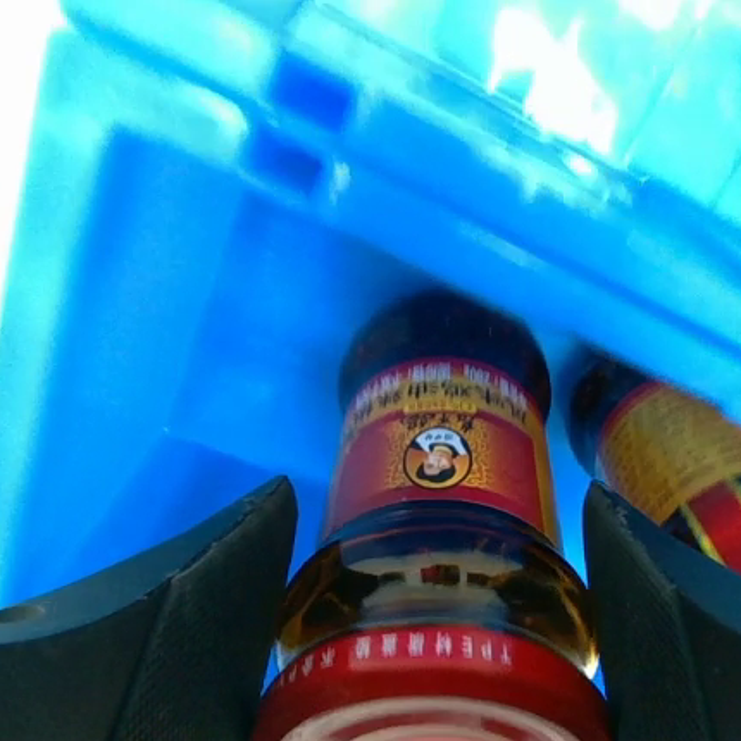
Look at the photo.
Please tell me the depth of the red-capped jar at (435,695) as seen from the camera. (Unit: cm) A rough figure will do. Depth: 9 cm.
Is the blue bin at (257,168) within 3.4 cm of the gripper's line of approach? Nope.
find the forward offset of the blue bin at (257,168) from the fingertips along the gripper's pointing direction
(Unit: cm) A rough figure will do. It's 2 cm.
